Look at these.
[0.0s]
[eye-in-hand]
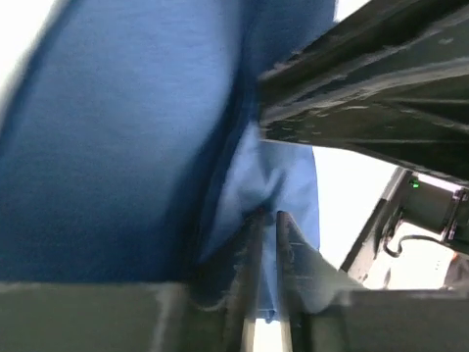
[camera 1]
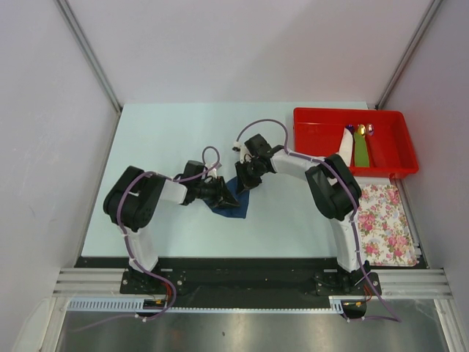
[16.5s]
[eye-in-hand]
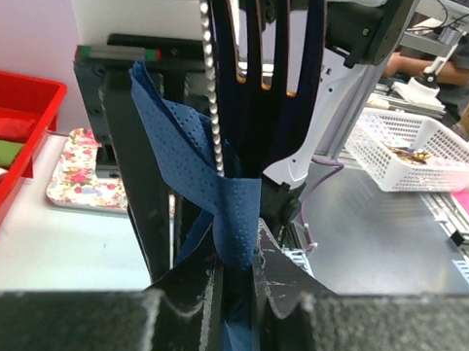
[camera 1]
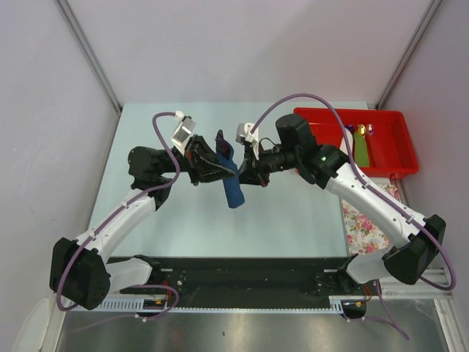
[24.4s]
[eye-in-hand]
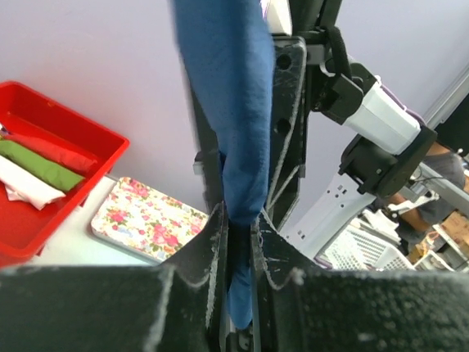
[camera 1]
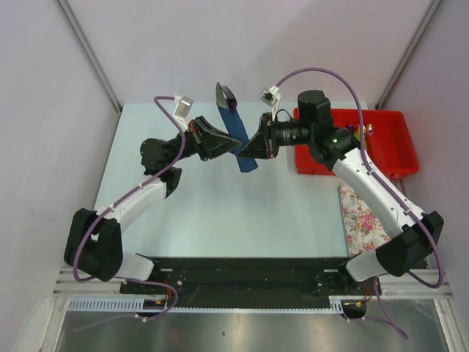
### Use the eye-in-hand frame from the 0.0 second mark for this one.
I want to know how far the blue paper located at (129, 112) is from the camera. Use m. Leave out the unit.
0.081

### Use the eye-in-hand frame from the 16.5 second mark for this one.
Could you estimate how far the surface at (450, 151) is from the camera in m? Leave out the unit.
1.059

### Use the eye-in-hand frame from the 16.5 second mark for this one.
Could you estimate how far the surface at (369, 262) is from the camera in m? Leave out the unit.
0.689

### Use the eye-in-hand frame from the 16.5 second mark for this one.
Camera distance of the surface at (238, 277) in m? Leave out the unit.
0.104

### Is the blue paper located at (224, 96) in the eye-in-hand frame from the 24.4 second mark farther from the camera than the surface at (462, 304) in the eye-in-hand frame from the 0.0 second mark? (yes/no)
yes

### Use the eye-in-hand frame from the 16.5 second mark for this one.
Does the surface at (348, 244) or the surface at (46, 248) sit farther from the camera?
surface at (348, 244)

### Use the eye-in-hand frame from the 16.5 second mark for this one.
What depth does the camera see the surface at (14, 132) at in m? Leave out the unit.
0.684

